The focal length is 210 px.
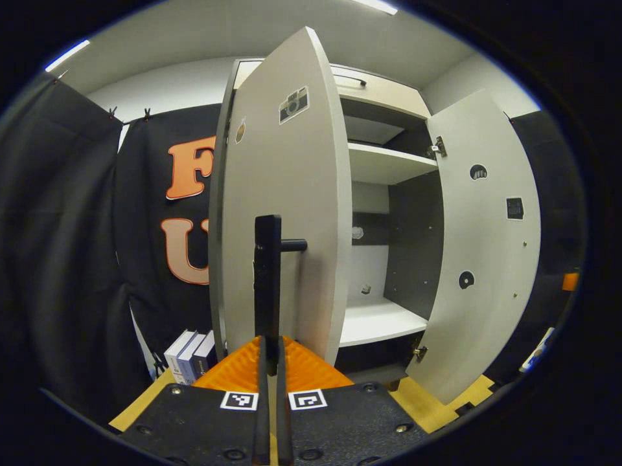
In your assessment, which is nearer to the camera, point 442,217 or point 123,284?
point 442,217

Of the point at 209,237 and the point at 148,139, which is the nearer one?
the point at 209,237

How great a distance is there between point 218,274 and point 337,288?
24.0 cm

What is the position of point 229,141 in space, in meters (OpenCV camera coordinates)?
(-0.137, -0.186, 0.312)

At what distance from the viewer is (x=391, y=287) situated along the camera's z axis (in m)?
0.65

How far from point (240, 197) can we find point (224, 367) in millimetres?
229

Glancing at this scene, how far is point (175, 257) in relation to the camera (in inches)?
29.55

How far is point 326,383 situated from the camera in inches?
3.22

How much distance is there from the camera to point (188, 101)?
0.77 metres

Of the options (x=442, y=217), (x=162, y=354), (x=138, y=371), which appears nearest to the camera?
(x=442, y=217)

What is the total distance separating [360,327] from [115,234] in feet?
3.52

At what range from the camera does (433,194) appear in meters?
0.46

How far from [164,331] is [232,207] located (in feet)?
3.34

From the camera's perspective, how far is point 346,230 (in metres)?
0.13

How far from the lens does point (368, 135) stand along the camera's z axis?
59.3 cm

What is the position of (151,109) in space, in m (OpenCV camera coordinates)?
(-0.849, -0.834, 0.708)

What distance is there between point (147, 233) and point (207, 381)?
3.222 ft

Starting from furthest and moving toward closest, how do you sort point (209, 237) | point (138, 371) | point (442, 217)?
point (138, 371), point (442, 217), point (209, 237)

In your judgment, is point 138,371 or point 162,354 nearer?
point 138,371

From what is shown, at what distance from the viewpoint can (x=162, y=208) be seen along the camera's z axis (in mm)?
733

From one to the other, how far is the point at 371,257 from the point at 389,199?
0.758 feet

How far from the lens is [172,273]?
759 mm

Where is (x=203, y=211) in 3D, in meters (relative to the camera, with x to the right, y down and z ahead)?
(-0.446, -0.103, 0.774)
